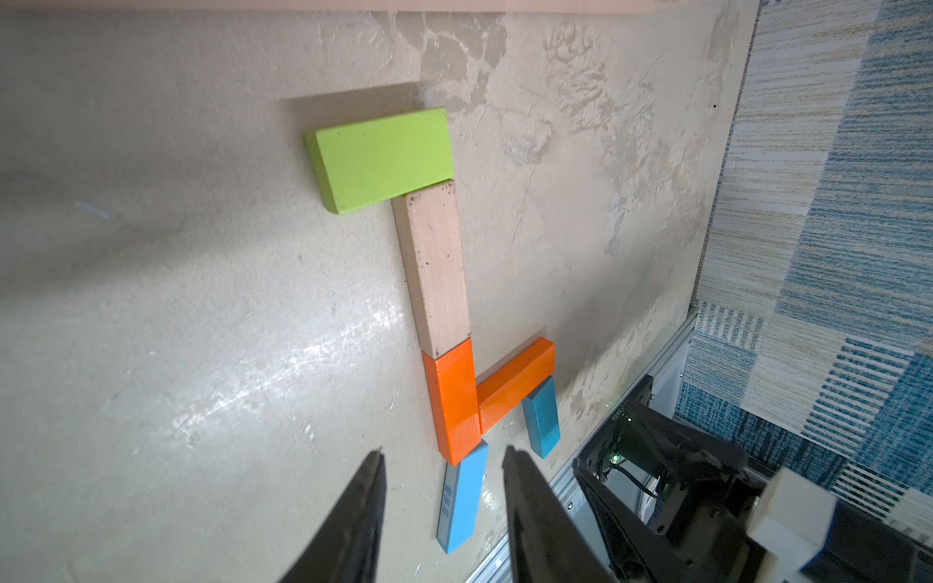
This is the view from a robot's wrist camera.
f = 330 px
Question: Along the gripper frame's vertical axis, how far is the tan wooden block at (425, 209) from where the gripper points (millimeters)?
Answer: up by 49 mm

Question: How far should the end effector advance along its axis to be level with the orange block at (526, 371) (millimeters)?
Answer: 134 mm

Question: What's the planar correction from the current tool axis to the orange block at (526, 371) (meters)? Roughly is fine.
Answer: right by 0.06 m, then down by 0.08 m

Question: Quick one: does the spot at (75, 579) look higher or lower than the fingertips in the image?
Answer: lower

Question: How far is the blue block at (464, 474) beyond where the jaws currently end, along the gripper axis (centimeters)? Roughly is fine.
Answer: 9 cm

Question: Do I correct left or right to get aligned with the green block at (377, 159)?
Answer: left

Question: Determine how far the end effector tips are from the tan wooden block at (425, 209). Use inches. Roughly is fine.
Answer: 4 in

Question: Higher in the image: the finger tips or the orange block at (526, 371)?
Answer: the orange block at (526, 371)

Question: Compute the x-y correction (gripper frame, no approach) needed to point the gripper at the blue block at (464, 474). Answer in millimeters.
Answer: right by 8 mm, then down by 133 mm

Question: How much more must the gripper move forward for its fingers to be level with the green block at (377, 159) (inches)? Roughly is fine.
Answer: 3 in

